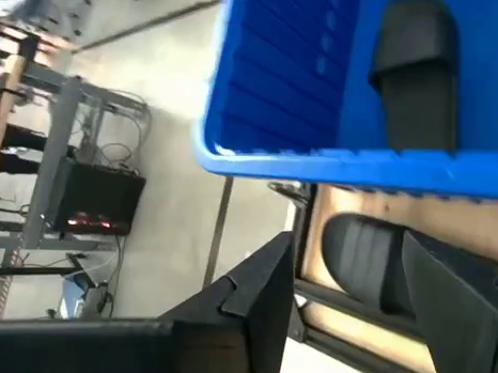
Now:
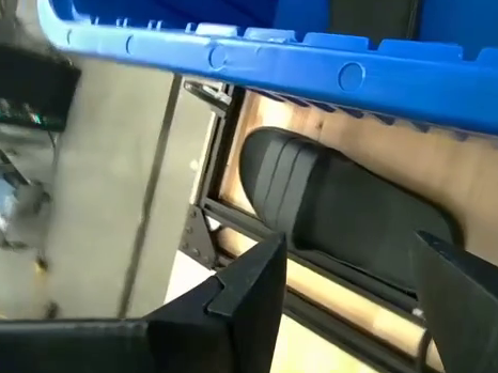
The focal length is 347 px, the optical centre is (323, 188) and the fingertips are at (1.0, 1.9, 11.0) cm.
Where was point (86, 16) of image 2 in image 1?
[229, 150]
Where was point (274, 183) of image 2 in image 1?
[357, 258]
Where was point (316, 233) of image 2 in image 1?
[398, 296]
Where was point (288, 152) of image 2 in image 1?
[366, 230]
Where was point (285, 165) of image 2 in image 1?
[365, 241]
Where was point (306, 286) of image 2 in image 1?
[392, 352]
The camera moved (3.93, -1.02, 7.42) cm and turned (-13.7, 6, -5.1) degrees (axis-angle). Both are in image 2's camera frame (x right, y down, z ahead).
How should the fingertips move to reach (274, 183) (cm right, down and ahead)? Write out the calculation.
Same point in image 1: (357, 258)
Lens distortion: small
Without the rotation = (357, 258) rotated by (13.7, -6, 5.1) degrees = (318, 175)
Disparity in x = 318 - 274 = 44 px
Pixels from centre = 318 - 323 = -5 px
Depth = (focal length * move right - pixels from centre * move ahead) / disparity = (347 * 3.93 - (-5) * 7.42) / 44 = (1363.71 - (-37.1)) / 44 = 1400.81 / 44 = 31.8 cm
Right of the camera = (x - centre x) * depth / focal length = (274 - 323) * 31.8 / 347 = -4.5 cm
Down from the camera = (y - centre y) * depth / focal length = (183 - 188) * 31.8 / 347 = -0.5 cm
Offset = (right, down, depth) - fingertips = (-4.5, -0.5, 31.8) - (1.0, 1.9, 11.0) = (-5.5, -2.4, 20.8) cm
If I closed now, would that point be between the fingertips? no
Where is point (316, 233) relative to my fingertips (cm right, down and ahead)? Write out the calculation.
Same point in image 1: (398, 296)
Lens distortion: small
Without the rotation = (398, 296) rotated by (13.7, -6, 5.1) degrees = (352, 213)
Disparity in x = 352 - 316 = 36 px
Pixels from centre = 352 - 323 = 29 px
Depth = (focal length * move right - pixels from centre * move ahead) / disparity = (347 * 3.93 - 29 * 7.42) / 36 = (1363.71 - 215.18) / 36 = 1148.53 / 36 = 31.9 cm
Right of the camera = (x - centre x) * depth / focal length = (316 - 323) * 31.9 / 347 = -0.6 cm
Down from the camera = (y - centre y) * depth / focal length = (233 - 188) * 31.9 / 347 = 4.1 cm
Offset = (right, down, depth) - fingertips = (-0.6, 4.1, 31.9) - (1.0, 1.9, 11.0) = (-1.6, 2.2, 20.9) cm
If I closed now, would that point be between the fingertips? no
